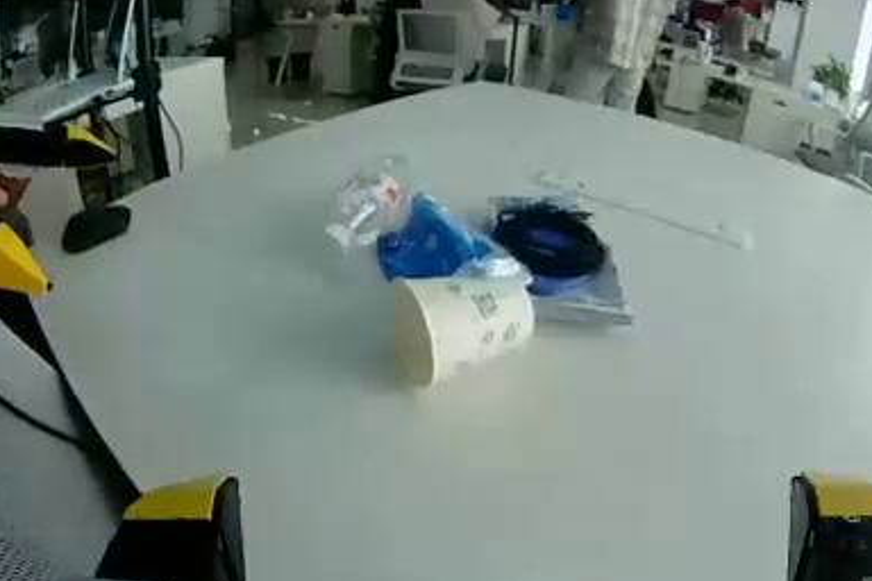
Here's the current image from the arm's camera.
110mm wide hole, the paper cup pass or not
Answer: yes
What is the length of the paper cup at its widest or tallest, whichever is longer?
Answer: roughly 90mm
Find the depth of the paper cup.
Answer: roughly 292mm
